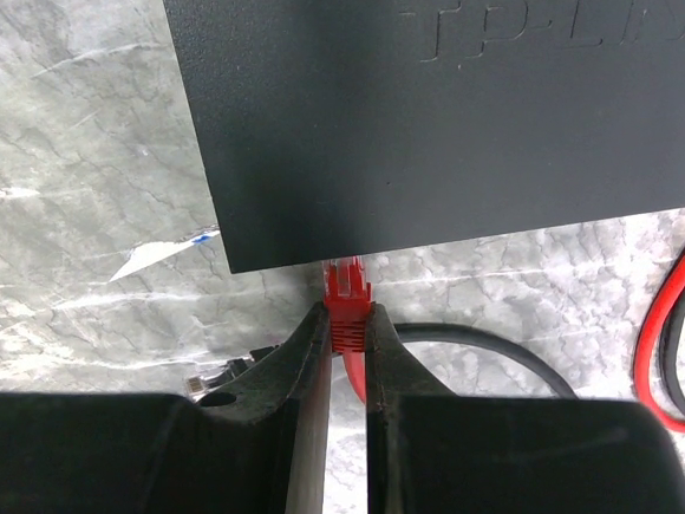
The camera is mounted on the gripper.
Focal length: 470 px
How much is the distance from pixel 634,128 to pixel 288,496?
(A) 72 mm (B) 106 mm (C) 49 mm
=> B
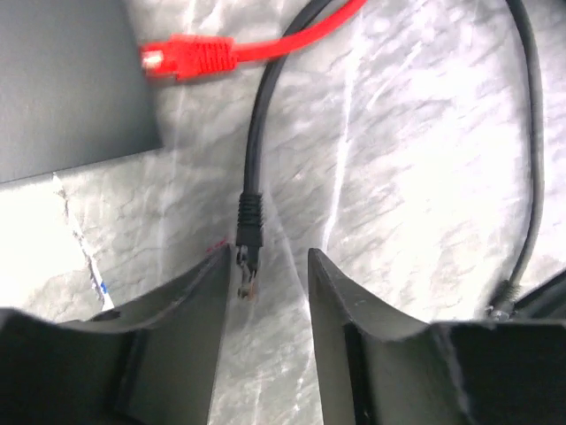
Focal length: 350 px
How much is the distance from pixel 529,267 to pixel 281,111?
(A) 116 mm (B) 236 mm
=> B
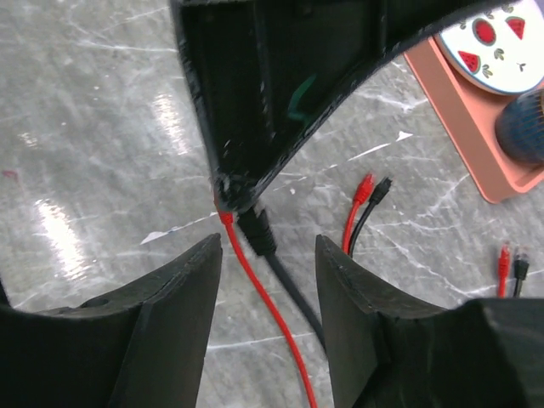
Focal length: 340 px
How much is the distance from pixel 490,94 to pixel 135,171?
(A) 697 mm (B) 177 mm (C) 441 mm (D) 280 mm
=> C
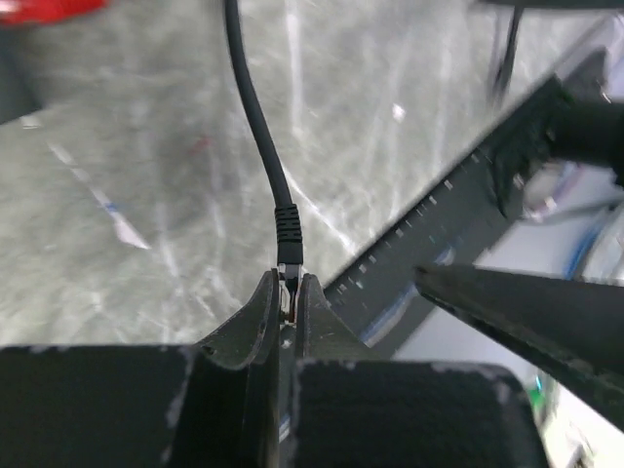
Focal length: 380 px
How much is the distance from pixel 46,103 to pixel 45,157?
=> 20 mm
